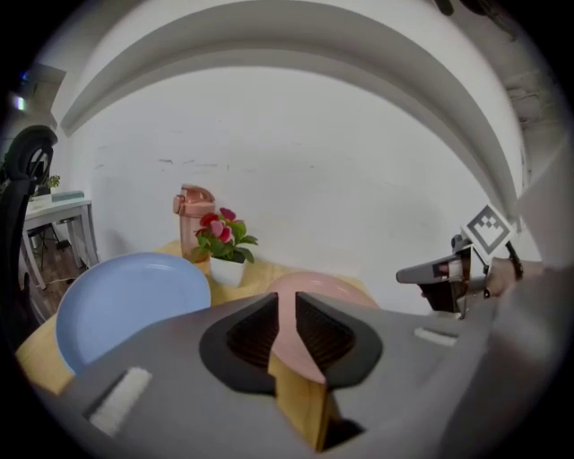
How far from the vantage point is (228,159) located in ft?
1.048

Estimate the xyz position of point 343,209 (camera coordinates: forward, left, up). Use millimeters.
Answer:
(349, -149, 52)

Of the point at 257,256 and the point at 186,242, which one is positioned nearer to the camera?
the point at 186,242

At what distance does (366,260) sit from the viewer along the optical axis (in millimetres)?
383

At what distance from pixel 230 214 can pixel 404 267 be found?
0.573 metres

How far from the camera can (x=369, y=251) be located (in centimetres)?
37.7

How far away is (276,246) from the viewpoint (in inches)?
14.64

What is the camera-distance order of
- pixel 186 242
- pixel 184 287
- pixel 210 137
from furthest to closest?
1. pixel 210 137
2. pixel 186 242
3. pixel 184 287

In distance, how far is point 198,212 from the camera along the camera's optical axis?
254 millimetres

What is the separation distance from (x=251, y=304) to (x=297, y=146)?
35.2 centimetres

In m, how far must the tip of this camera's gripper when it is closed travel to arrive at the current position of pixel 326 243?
0.279

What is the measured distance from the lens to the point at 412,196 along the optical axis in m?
0.339

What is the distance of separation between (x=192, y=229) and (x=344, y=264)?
418 millimetres

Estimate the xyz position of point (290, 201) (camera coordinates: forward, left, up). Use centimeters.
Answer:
(34.5, -0.3, 7.0)

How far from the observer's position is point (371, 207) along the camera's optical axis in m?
0.347

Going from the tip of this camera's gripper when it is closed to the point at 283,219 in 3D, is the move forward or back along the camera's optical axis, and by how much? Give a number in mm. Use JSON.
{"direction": "forward", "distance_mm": 245}

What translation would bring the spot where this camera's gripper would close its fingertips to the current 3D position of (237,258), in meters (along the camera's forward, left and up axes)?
(0.137, 0.108, -0.005)

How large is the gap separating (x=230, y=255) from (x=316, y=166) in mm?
290

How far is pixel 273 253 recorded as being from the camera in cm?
37.7

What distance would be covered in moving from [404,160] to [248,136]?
0.461 meters

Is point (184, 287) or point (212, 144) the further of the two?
point (212, 144)

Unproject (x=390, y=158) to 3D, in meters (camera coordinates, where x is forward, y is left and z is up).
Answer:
(0.315, -0.298, 0.207)

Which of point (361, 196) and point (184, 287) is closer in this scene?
point (184, 287)

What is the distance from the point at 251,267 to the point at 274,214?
15.4 cm

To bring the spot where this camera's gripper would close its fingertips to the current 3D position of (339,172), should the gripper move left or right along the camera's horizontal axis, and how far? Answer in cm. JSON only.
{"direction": "right", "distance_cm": 12.5}

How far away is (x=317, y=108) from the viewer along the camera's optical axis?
0.288 metres

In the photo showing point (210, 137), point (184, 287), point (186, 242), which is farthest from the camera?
point (210, 137)
